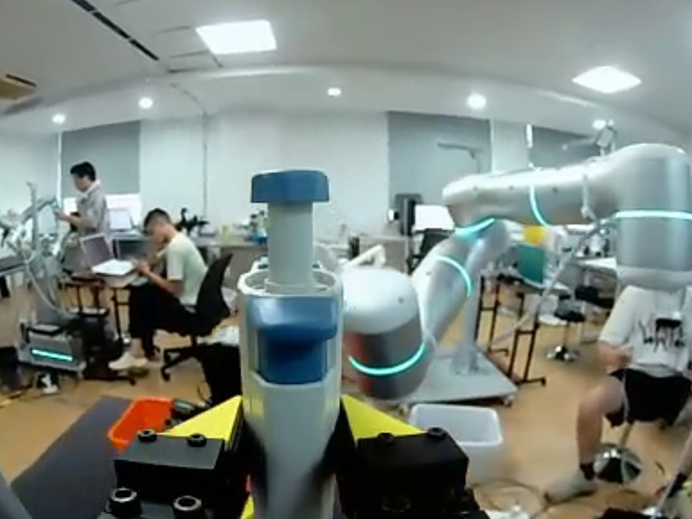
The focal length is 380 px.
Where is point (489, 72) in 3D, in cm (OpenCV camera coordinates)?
(163.7, -200.0, 360.9)

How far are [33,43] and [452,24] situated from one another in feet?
11.026

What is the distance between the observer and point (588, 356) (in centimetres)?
293.1

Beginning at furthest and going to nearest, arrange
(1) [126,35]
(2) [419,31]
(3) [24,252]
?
1. (2) [419,31]
2. (1) [126,35]
3. (3) [24,252]

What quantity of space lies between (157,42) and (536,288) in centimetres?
346.4

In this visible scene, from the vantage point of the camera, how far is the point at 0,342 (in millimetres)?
2388

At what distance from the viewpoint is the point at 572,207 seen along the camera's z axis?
490mm

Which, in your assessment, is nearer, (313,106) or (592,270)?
(592,270)

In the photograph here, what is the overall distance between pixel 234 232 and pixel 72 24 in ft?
8.942

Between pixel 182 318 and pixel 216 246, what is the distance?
1.810 meters

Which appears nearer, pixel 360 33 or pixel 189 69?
pixel 360 33

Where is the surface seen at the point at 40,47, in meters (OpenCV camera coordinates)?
(-2.392, -1.764, 1.981)

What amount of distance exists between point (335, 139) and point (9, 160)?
4.899 meters

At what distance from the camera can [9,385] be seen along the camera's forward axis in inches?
67.19

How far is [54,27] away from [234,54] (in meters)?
1.756

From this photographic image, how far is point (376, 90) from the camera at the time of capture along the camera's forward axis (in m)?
4.258

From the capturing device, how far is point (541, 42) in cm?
260.2

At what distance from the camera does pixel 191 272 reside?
2.347 meters

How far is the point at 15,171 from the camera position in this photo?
12.878ft

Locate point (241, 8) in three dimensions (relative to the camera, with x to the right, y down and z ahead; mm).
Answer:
(-678, -1814, 2230)

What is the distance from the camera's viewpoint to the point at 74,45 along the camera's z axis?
2177 millimetres

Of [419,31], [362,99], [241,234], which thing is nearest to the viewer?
[419,31]

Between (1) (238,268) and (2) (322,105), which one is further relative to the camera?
(2) (322,105)
